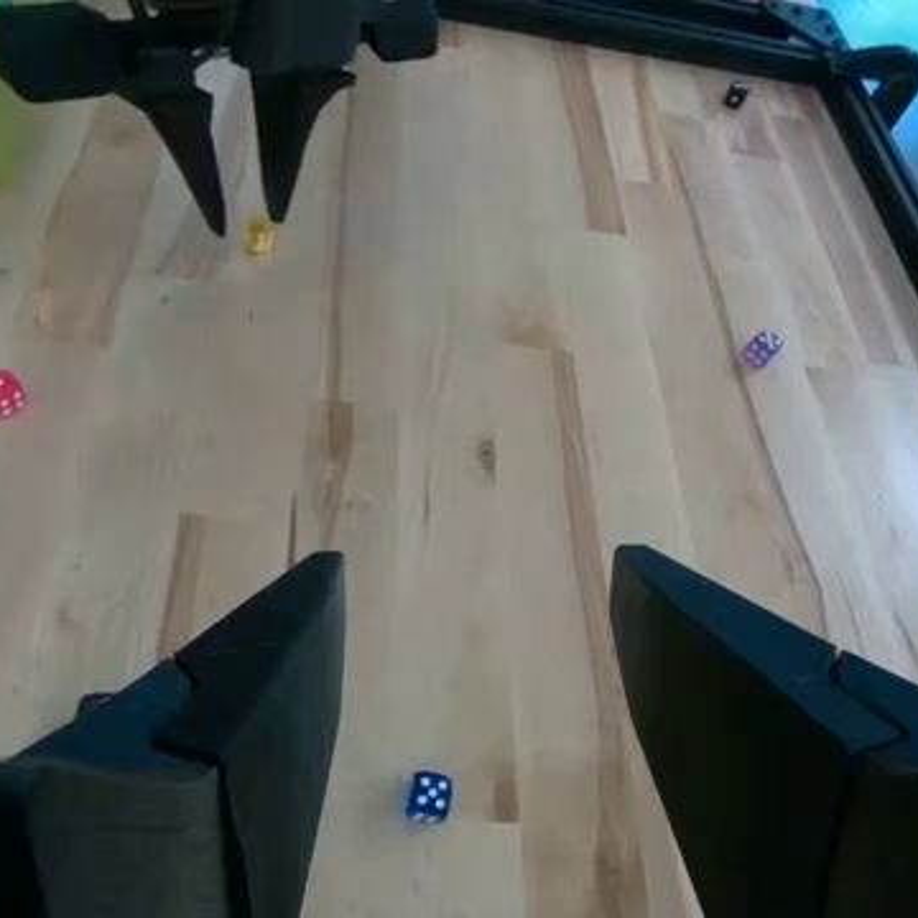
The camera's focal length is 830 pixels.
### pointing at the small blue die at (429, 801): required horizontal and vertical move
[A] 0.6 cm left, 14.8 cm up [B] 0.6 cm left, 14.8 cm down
B

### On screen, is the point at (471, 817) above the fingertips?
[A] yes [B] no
B

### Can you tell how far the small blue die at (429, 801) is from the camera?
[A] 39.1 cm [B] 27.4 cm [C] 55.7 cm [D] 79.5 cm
B

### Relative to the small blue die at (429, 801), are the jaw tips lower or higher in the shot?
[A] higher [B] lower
A

